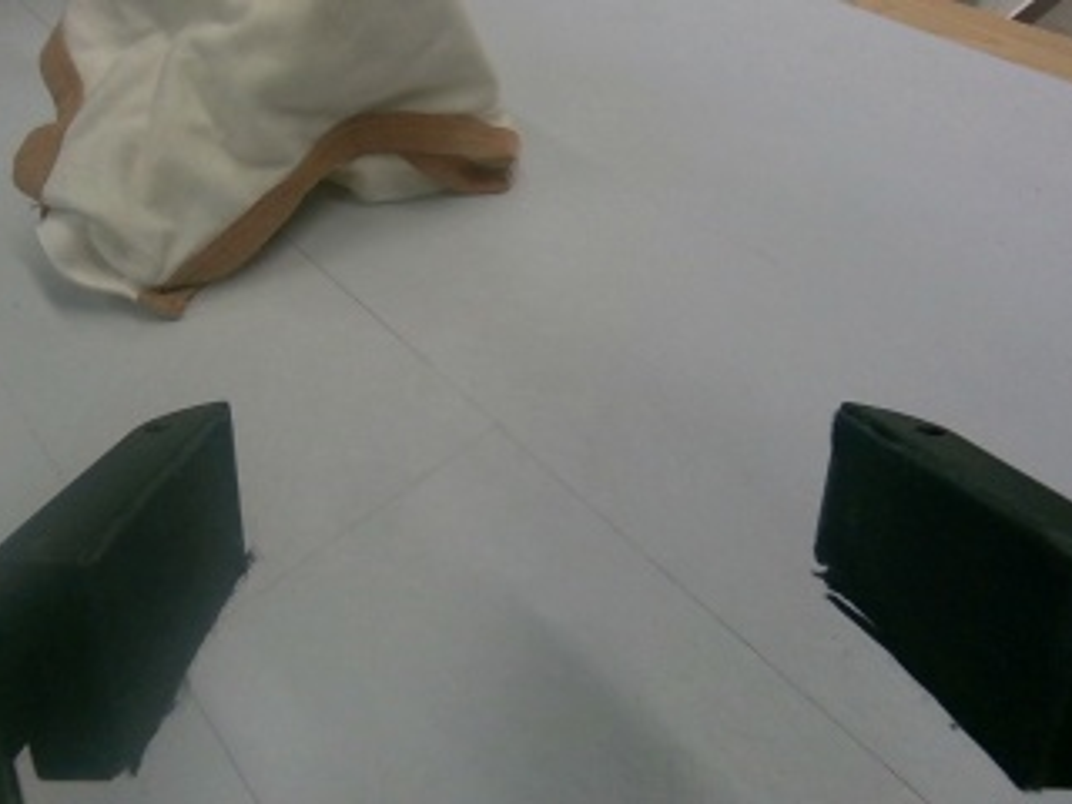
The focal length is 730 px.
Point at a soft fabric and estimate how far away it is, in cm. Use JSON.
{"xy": [232, 98], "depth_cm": 20.5}
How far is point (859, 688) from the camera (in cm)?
14.7
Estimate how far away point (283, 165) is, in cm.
21.8
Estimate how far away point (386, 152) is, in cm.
23.7
